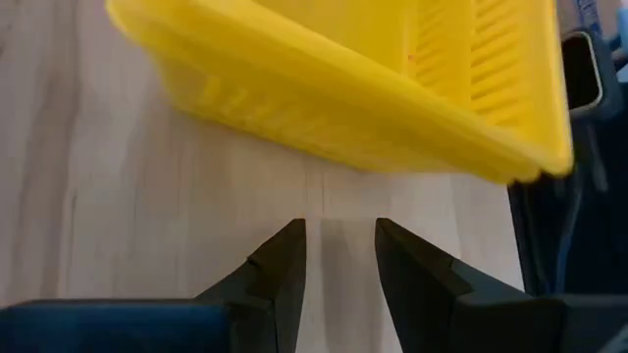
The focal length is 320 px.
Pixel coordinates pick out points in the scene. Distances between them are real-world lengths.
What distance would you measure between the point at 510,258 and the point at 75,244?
8.48 inches

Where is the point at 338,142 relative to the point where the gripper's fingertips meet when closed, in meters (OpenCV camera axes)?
(-0.002, -0.032, 0.005)

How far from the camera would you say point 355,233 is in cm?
14.2

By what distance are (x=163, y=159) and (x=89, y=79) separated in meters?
0.04

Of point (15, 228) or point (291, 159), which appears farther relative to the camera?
point (291, 159)

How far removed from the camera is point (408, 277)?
7.8 cm

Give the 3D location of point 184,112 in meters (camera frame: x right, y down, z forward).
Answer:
(-0.048, -0.025, 0.116)

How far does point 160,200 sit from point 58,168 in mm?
30

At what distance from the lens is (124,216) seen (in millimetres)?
101

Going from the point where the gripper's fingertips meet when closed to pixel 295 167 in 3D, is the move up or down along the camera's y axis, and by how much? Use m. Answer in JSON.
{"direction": "up", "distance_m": 0.024}

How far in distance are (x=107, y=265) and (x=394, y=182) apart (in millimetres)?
124

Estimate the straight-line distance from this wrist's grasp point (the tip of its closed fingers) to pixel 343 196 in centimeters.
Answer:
3.6

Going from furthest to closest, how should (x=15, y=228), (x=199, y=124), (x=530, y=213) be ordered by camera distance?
(x=530, y=213), (x=199, y=124), (x=15, y=228)

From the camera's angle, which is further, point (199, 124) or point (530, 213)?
point (530, 213)

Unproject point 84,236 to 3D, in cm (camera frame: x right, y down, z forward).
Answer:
(-7.0, 1.7, 9.5)

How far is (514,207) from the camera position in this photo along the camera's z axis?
200 millimetres

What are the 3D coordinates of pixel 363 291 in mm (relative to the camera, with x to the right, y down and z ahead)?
(20, 49, 138)

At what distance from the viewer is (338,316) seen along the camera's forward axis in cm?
12.9

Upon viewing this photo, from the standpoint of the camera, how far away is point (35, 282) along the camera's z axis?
3.45 inches

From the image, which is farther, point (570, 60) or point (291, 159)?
point (570, 60)

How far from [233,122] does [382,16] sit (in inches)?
4.47

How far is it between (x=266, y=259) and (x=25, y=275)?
7.0 centimetres

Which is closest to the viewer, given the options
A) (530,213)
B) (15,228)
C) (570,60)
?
(15,228)

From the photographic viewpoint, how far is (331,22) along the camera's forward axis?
158 millimetres

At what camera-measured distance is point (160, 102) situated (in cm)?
11.5

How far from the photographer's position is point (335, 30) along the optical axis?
0.16m

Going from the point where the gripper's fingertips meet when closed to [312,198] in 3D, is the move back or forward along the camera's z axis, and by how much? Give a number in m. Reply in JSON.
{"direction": "forward", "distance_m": 0.027}
